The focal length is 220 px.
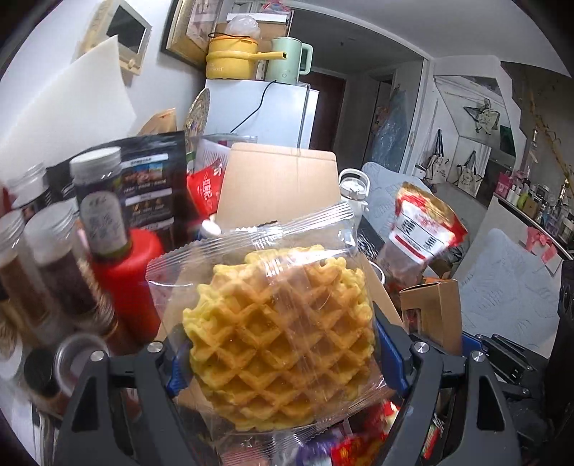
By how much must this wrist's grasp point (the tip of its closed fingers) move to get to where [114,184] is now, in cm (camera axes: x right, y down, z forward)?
(-16.3, -9.0, 2.7)

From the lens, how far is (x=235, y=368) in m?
0.07

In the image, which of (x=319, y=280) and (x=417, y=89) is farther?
(x=417, y=89)

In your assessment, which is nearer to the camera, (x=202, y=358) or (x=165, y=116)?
(x=202, y=358)

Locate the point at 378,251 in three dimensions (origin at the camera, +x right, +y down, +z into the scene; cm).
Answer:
(27.1, 2.5, 60.7)

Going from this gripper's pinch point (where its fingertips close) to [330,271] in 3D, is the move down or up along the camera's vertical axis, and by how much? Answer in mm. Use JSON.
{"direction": "up", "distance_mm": 23}

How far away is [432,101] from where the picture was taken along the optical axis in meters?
1.34

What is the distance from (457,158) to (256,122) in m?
2.12

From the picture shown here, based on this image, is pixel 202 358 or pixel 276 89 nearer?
pixel 202 358

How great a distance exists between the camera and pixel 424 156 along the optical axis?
1626 mm

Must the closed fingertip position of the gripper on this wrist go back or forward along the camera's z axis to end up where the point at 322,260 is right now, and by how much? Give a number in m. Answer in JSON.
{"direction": "back", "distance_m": 0.041}

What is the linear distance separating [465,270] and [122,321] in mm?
1977

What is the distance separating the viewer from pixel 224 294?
0.08 meters

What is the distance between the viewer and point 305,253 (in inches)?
3.57

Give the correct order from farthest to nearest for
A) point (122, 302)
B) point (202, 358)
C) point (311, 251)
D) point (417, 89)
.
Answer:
point (417, 89) > point (122, 302) > point (311, 251) > point (202, 358)

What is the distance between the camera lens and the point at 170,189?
0.966 ft

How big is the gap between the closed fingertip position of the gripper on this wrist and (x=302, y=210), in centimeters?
27.7

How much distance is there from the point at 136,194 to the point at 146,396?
299 millimetres

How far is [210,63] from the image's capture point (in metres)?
0.67

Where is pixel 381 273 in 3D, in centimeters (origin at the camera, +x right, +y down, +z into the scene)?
(19.4, 6.2, 41.3)

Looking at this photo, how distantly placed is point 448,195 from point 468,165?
45.1cm

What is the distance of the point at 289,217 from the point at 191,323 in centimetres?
31.7

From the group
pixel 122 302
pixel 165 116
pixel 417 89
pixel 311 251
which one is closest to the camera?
pixel 311 251

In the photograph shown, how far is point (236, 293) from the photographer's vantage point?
80 mm

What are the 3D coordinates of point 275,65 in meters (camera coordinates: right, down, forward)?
(-0.047, -0.778, 0.740)

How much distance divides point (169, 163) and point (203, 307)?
0.937 ft

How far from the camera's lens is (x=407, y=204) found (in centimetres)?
38.5
